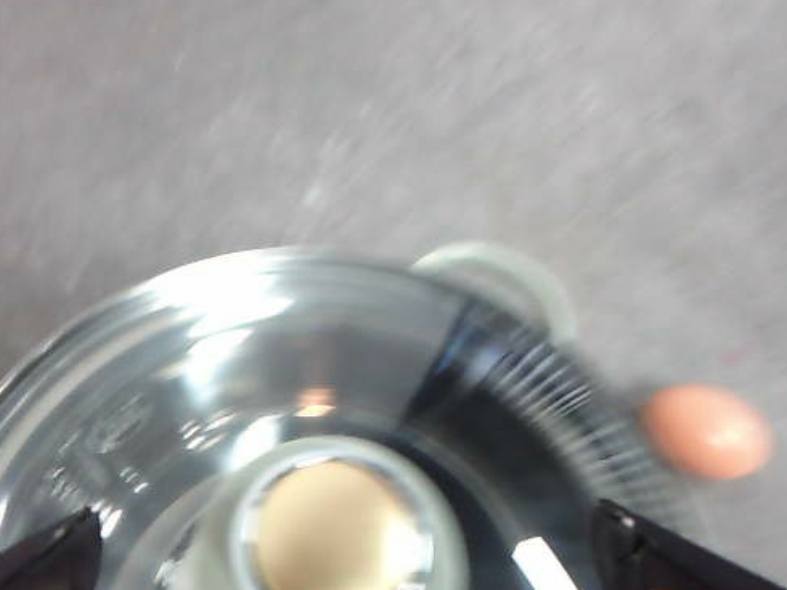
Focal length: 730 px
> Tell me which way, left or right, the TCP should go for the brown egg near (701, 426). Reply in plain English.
That's right.
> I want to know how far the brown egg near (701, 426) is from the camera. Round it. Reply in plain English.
The brown egg near (701, 426) sits about 0.38m away.
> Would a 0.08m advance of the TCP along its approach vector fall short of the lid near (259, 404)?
Yes
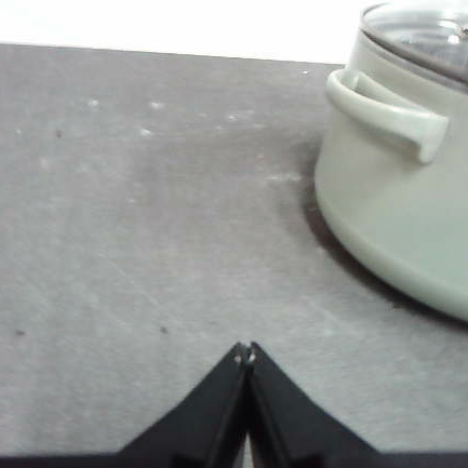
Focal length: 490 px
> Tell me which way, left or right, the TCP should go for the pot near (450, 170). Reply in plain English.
That's right.
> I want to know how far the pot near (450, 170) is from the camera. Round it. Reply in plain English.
The pot near (450, 170) sits about 0.25m away.
